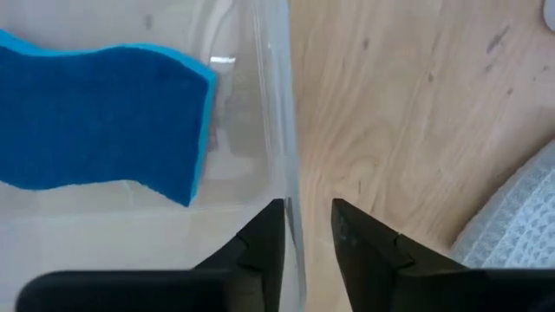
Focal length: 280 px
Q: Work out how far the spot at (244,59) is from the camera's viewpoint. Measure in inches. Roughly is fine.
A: 5 inches.
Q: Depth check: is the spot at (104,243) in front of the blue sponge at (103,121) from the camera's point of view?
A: No.
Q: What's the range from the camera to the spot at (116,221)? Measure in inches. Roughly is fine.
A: 6 inches.
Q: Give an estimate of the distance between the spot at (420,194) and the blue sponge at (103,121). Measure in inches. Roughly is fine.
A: 7 inches.
